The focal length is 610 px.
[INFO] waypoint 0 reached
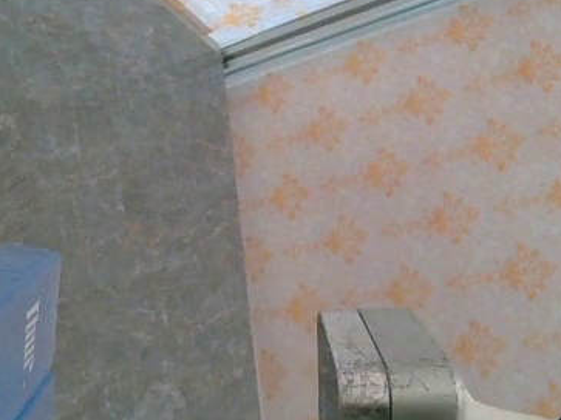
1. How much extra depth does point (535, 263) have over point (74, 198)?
0.204 metres
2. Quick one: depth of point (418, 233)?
0.695 metres
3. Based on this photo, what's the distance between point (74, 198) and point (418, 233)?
0.400 metres
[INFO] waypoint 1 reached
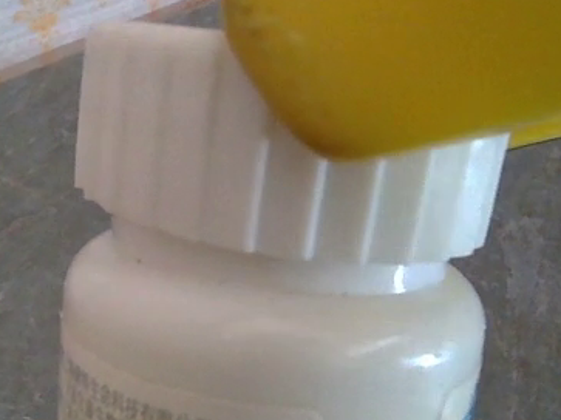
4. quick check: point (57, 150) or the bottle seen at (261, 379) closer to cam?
the bottle seen at (261, 379)
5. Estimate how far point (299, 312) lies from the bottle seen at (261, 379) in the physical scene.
0.007 metres
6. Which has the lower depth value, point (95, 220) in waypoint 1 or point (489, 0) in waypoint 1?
point (489, 0) in waypoint 1
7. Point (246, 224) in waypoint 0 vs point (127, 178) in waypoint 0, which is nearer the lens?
point (127, 178) in waypoint 0
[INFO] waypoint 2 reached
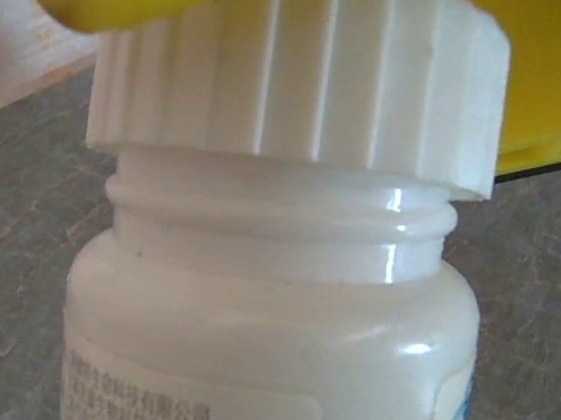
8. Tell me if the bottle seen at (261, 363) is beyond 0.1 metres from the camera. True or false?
false
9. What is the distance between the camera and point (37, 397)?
0.311 metres
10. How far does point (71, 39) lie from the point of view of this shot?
0.532 metres
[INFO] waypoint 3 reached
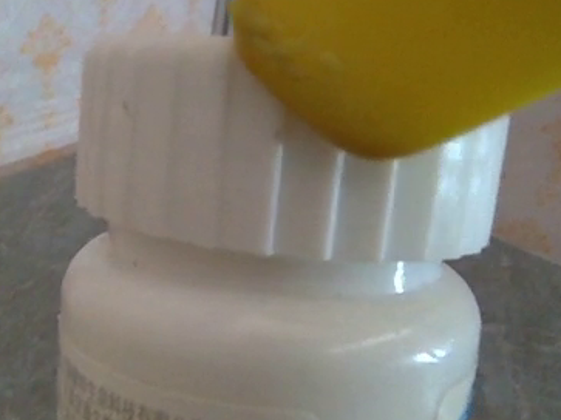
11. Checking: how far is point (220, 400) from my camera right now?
0.050 metres
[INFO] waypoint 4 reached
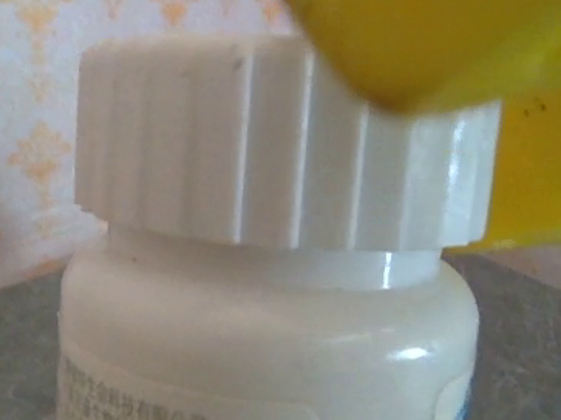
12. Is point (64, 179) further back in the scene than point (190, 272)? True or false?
true
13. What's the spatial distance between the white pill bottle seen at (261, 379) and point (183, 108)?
0.023 metres
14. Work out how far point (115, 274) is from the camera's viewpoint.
0.056 metres
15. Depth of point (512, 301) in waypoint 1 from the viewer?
0.424 metres
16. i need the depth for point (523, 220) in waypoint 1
0.491 metres
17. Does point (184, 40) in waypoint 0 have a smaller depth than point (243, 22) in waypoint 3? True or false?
false
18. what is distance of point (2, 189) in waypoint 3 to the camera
0.497 metres
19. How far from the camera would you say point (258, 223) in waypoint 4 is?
0.050 metres
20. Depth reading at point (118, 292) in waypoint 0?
0.462 metres
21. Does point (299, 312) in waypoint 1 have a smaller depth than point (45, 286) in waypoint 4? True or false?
true
